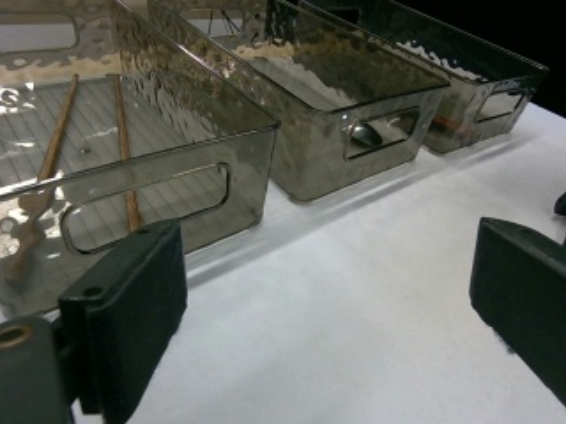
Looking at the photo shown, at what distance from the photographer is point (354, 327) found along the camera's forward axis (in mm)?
211

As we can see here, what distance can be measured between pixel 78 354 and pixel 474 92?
36.1cm

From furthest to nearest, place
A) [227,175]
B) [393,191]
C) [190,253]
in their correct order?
[393,191] > [190,253] > [227,175]

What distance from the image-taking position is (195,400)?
0.17 m

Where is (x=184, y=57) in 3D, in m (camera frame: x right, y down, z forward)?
(-0.070, -0.111, 0.278)

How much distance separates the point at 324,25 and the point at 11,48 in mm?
297

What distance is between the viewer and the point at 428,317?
224 millimetres

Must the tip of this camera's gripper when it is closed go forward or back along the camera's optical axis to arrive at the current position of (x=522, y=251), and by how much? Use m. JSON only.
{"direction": "back", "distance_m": 0.036}

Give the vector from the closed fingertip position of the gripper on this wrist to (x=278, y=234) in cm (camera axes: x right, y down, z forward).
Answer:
(-1.7, 0.7, 14.7)

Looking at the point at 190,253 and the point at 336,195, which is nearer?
the point at 190,253

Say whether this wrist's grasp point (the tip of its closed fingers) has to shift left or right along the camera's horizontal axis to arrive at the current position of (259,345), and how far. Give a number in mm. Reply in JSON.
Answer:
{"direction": "left", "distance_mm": 26}

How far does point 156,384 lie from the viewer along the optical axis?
175 millimetres

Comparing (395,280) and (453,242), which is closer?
(395,280)

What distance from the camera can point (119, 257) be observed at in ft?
0.26

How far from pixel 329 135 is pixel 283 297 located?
0.359 feet

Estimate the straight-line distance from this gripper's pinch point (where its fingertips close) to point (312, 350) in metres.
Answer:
0.11

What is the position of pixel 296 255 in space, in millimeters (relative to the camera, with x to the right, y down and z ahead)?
(9, 28, 247)

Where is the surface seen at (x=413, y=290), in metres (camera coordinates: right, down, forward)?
(0.082, 0.049, 0.237)

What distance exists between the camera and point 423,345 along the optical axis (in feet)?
0.68

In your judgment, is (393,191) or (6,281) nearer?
(6,281)

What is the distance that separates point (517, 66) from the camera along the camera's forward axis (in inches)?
16.35

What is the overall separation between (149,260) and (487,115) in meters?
0.40

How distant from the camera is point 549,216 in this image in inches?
12.75

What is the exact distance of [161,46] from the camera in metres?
0.30

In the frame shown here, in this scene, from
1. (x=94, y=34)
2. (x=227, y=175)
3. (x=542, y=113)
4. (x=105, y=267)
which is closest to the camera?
(x=105, y=267)

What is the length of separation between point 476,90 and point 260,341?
285 millimetres

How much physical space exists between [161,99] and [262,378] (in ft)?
0.83
